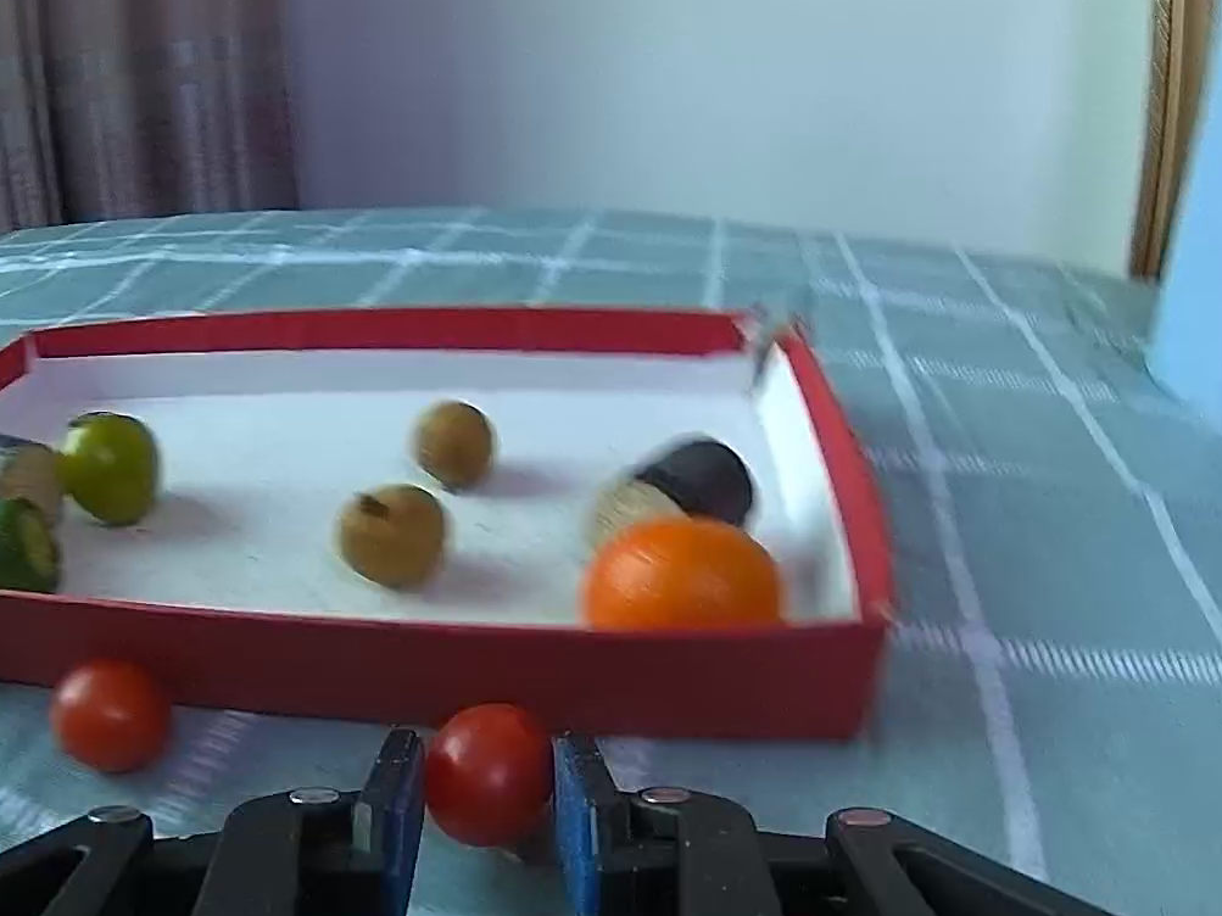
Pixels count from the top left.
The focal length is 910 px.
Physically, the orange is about 4 cm in length.
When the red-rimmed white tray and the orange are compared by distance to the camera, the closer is the orange.
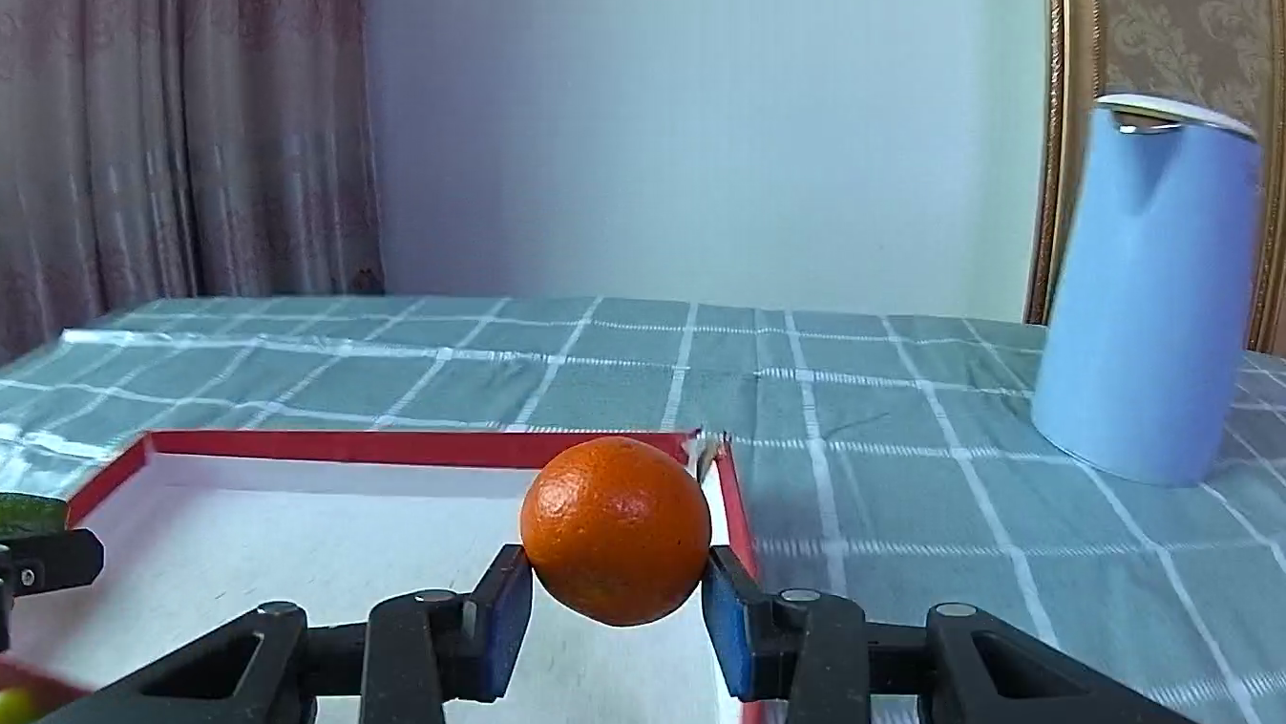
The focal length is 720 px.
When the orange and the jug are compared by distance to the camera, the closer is the orange.
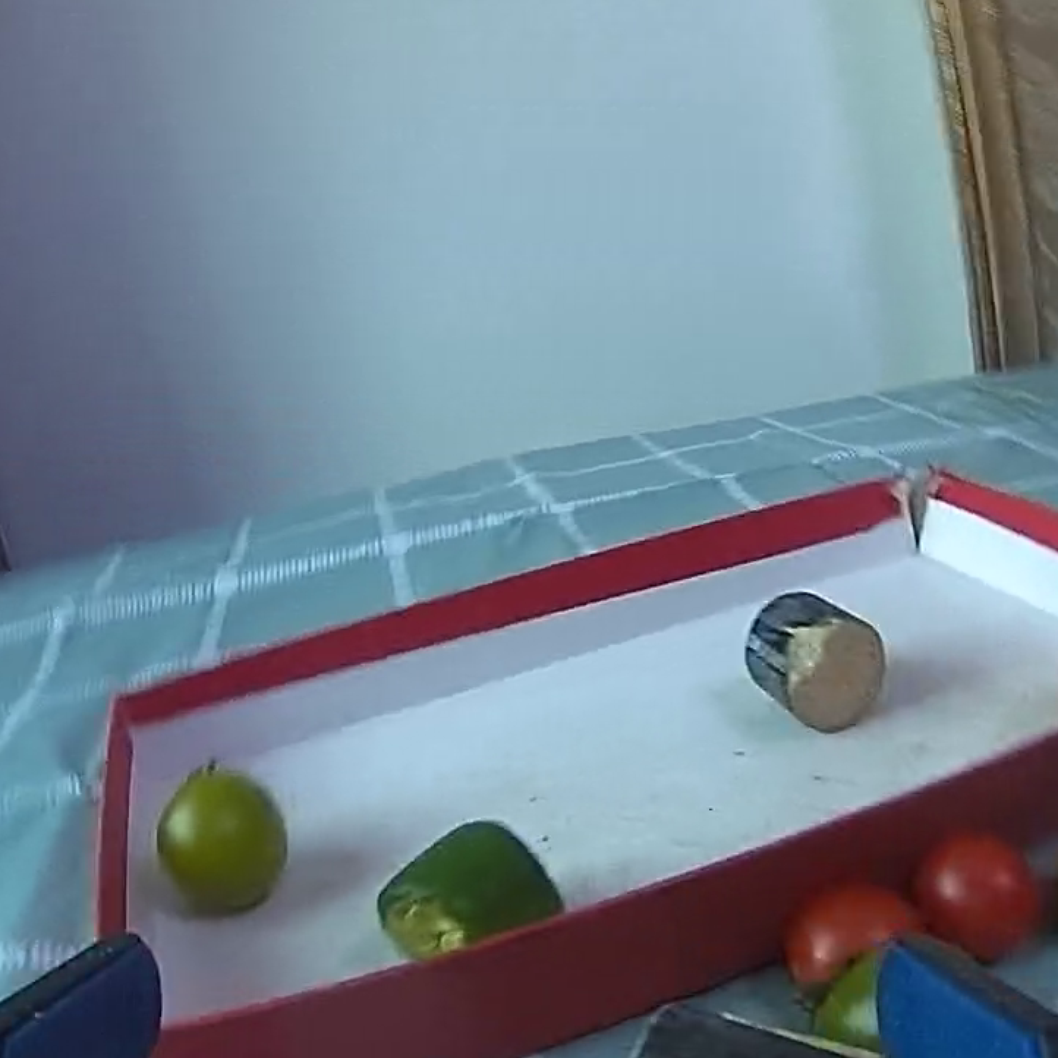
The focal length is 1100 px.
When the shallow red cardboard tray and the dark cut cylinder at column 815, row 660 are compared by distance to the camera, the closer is the shallow red cardboard tray.
